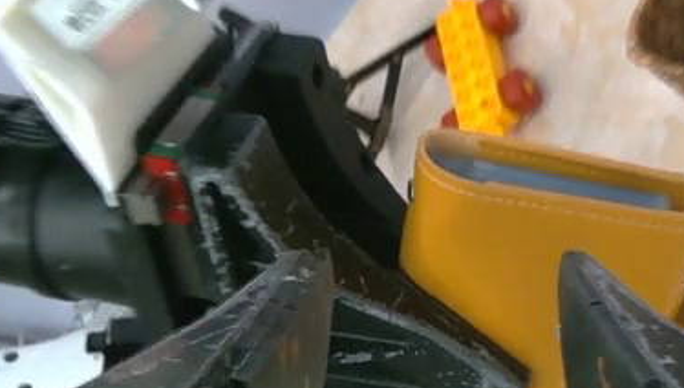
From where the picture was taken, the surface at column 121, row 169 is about 19.0 cm away.
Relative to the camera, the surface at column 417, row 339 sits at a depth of 22.3 cm.
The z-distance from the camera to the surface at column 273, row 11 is 69.6 cm.
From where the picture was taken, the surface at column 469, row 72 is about 48.4 cm away.
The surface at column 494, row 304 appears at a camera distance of 21.9 cm.
